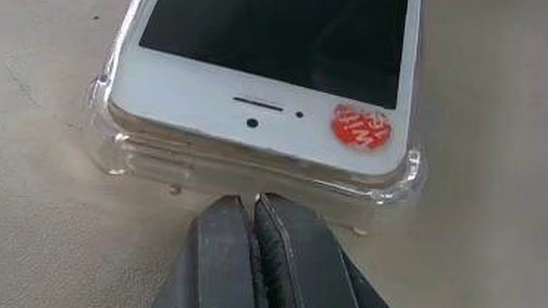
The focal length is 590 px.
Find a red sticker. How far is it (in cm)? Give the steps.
Position in the image: (361, 128)
Edge pixels: (331, 122), (391, 138)
Size in pixels = √((391 − 331)² + (138 − 122)²) = 62 px
True size ≈ 1.1 cm
Distance = focal length × true size ÷ size in pixels = 590 × 1.1 ÷ 62 = 10.5 cm
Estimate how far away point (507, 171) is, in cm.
11.8
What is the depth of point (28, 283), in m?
0.099
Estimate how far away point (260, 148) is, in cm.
10.2
